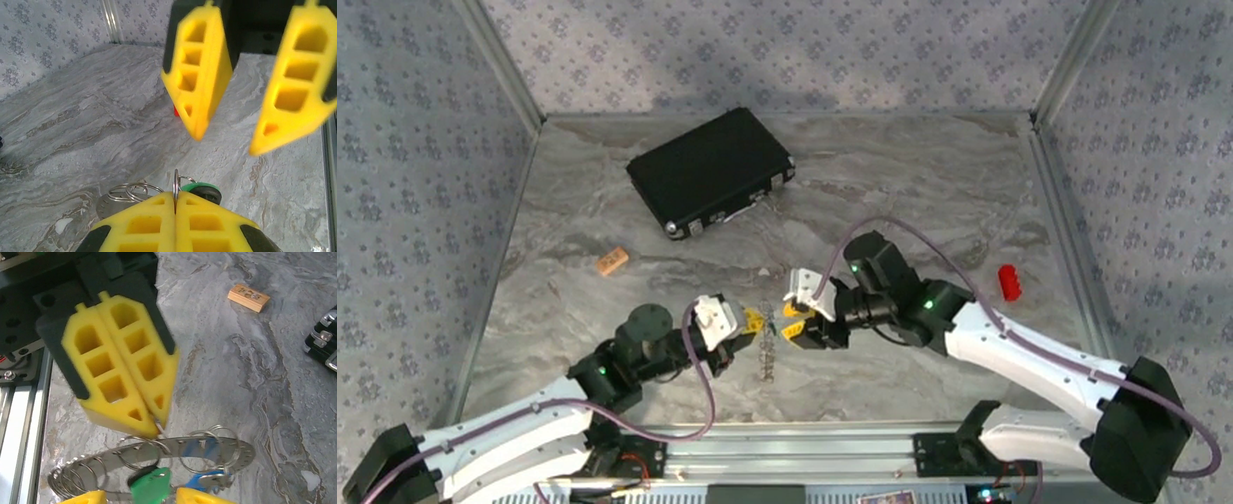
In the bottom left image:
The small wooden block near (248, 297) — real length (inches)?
About 2.4in.

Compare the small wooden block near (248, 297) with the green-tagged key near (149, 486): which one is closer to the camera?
The green-tagged key.

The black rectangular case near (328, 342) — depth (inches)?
About 12.3in.

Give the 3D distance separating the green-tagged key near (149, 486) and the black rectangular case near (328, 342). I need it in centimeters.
About 32.4cm.

